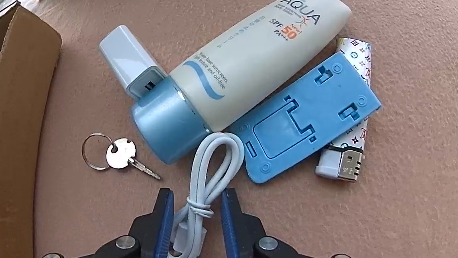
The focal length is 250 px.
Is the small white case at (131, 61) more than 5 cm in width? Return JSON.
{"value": false}

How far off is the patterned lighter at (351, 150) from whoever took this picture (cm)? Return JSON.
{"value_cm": 10.4}

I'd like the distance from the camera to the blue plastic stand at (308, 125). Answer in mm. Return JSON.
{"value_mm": 112}

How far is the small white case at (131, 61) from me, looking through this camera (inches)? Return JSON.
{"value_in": 5.1}

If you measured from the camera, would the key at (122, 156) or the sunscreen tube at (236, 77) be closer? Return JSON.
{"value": "sunscreen tube"}

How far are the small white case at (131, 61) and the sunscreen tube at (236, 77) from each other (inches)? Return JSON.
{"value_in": 2.3}

